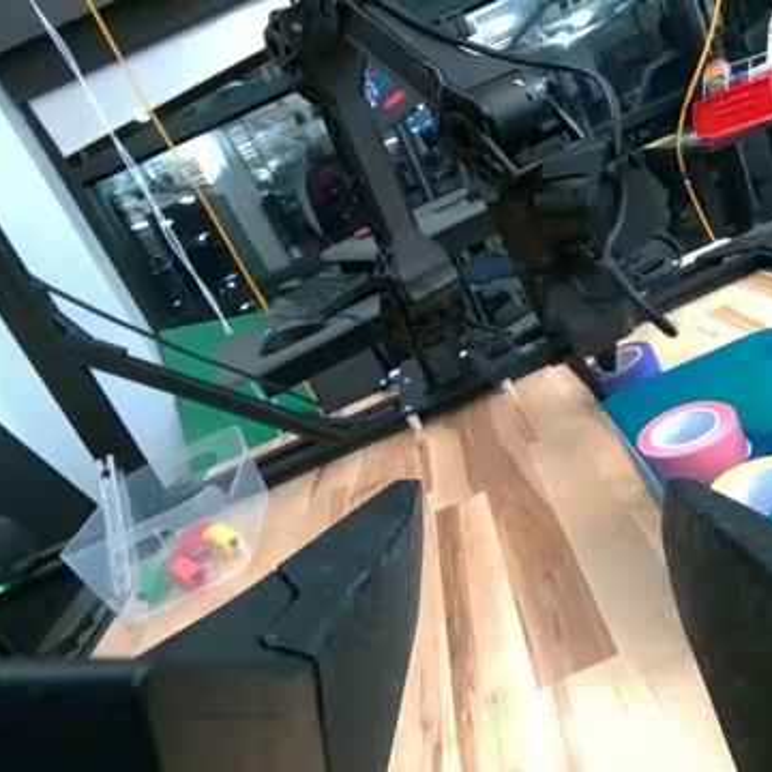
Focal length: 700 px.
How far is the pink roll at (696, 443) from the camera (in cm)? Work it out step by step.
Physical size ~ 4.9 cm
Edge pixels: (653, 465), (739, 422)
Size in pixels = sqrt((739 - 653)**2 + (465 - 422)**2) = 96 px
Distance = focal length * physical size / size in pixels = 700 * 4.9 / 96 = 35.7 cm
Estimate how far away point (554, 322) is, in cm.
52.7
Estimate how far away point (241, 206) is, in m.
3.222
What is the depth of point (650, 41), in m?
3.135
